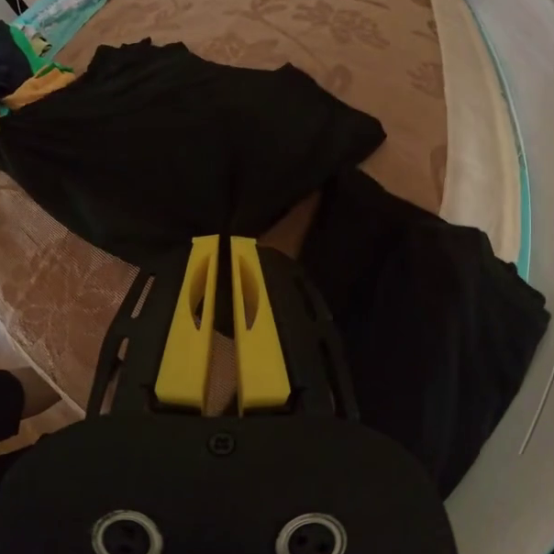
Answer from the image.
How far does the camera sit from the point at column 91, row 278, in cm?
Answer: About 23.8 cm
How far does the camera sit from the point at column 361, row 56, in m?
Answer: About 0.308 m
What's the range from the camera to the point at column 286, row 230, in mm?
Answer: About 254 mm
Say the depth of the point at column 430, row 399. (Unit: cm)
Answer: About 20.0 cm
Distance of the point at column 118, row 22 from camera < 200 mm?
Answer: No
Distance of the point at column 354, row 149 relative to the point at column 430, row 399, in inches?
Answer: About 10.0 in
